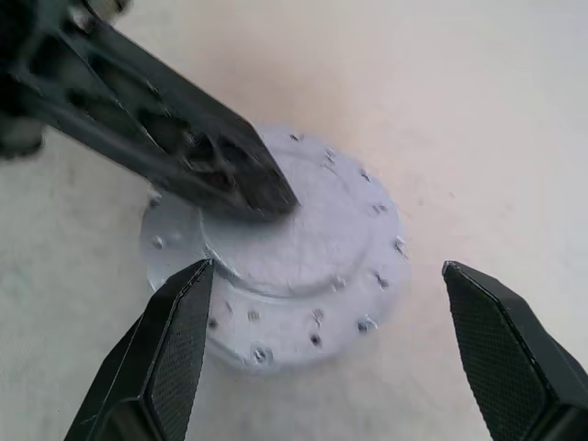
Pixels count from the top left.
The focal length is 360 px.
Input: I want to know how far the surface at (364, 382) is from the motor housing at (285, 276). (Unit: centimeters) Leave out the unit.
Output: 5.0
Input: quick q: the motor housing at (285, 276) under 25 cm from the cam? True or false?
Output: true
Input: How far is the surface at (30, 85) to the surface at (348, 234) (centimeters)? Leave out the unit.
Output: 9.2
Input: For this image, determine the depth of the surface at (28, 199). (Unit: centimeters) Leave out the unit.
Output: 12.5
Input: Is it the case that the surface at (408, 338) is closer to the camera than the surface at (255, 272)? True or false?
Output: false
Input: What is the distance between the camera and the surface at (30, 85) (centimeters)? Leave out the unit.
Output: 7.7
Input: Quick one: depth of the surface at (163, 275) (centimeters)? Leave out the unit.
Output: 11.0
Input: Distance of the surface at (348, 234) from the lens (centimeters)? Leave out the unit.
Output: 11.9
